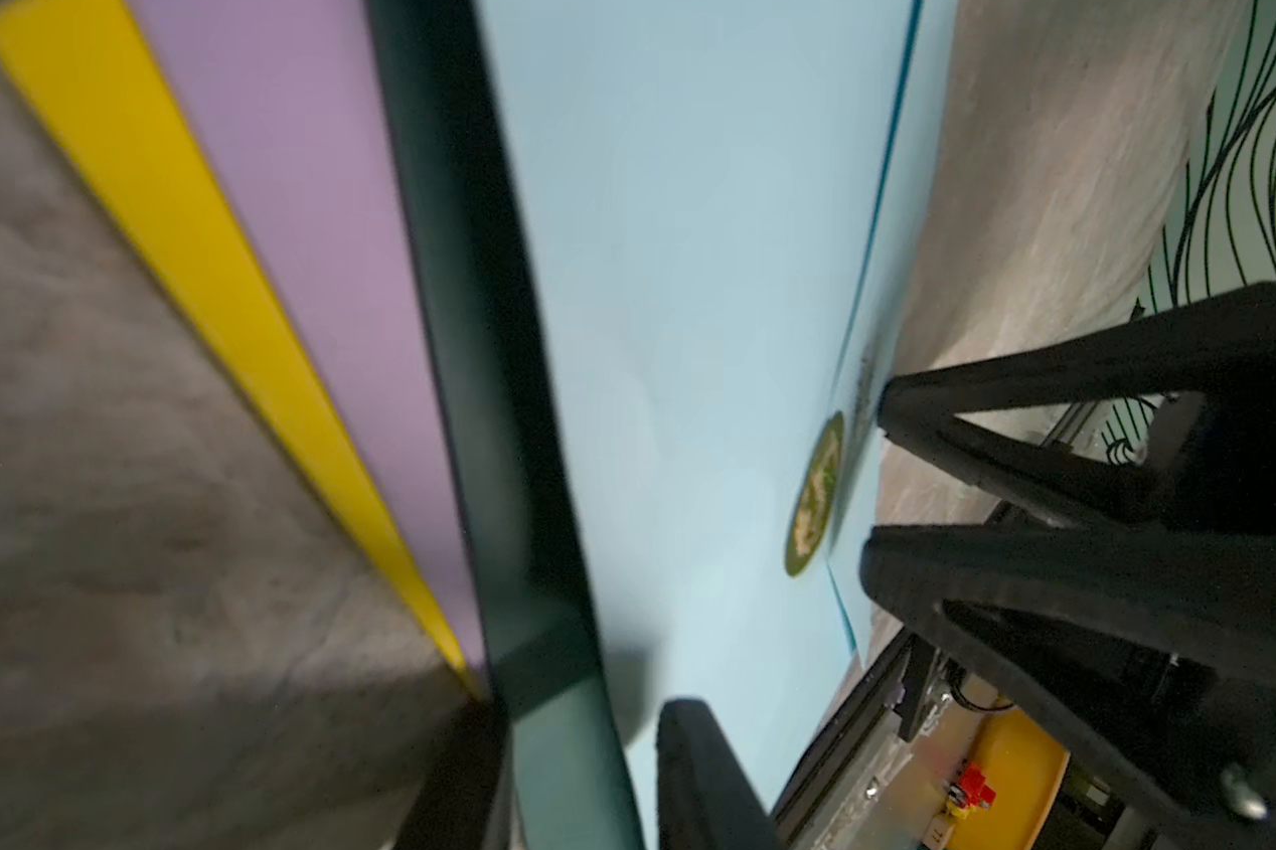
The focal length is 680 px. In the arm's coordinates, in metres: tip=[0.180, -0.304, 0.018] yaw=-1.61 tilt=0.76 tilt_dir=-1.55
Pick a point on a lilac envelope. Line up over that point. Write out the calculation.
Lilac envelope: pixel (275, 148)
Where the gripper would land: (545, 689)
Offset right in the image ~ -0.025 m
Offset up in the image ~ 0.076 m
Image right, in the arm's axes = (cos(yaw), sin(yaw)) = (cos(-1.61), sin(-1.61)) = (-0.039, -0.999)
Image up, in the arm's axes = (-sin(yaw), cos(yaw)) = (0.999, -0.039)
Move = offset right * image right + offset up * image up = -0.025 * (-0.039, -0.999) + 0.076 * (0.999, -0.039) = (0.077, 0.022) m
Target = tip + move = (0.180, -0.304) + (0.077, 0.022) = (0.257, -0.282) m
Distance to move = sqrt(0.077**2 + 0.022**2) = 0.080 m
Lined up before the move (within 0.02 m)? 0.080 >= 0.02, so no
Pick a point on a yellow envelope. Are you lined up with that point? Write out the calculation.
Yellow envelope: pixel (154, 198)
Where the gripper would land: (545, 689)
Offset right in the image ~ -0.034 m
Offset up in the image ~ 0.074 m
Image right, in the arm's axes = (cos(yaw), sin(yaw)) = (cos(-1.61), sin(-1.61)) = (-0.039, -0.999)
Image up, in the arm's axes = (-sin(yaw), cos(yaw)) = (0.999, -0.039)
Move = offset right * image right + offset up * image up = -0.034 * (-0.039, -0.999) + 0.074 * (0.999, -0.039) = (0.075, 0.031) m
Target = tip + move = (0.180, -0.304) + (0.075, 0.031) = (0.255, -0.273) m
Distance to move = sqrt(0.075**2 + 0.031**2) = 0.081 m
Lined up (within 0.02 m)? 0.081 >= 0.02, so no
